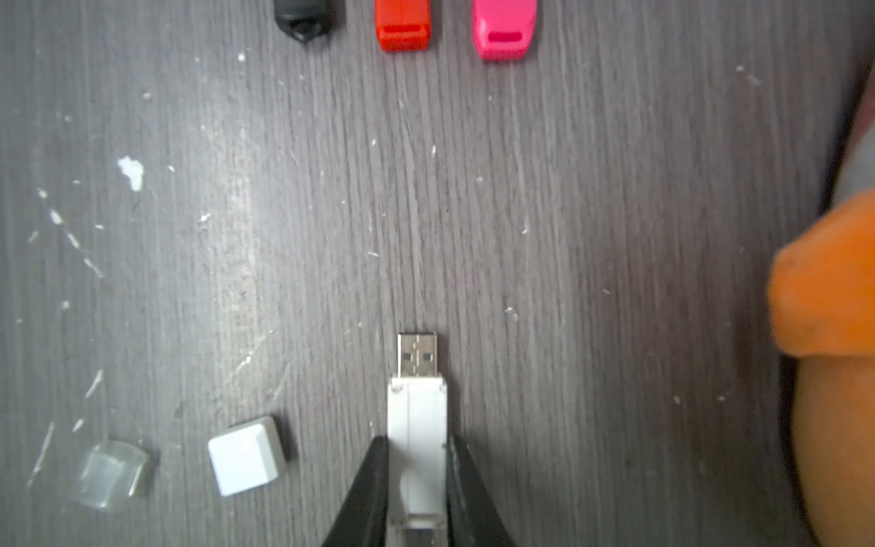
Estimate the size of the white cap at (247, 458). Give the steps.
Actual span ~ 1.8 cm
Opposite edges: (237, 426), (256, 487)
Span in the image = sqrt((256 - 237)**2 + (487 - 426)**2) = 64 px
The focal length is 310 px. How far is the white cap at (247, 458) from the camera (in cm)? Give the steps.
Distance from the camera = focal length * actual span / span in the image = 310 * 1.8 / 64 = 8.7 cm
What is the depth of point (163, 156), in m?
0.100
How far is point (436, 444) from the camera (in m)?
0.089
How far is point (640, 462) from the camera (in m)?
0.098
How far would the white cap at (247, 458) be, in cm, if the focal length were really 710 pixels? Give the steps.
Distance from the camera = focal length * actual span / span in the image = 710 * 1.8 / 64 = 20.0 cm
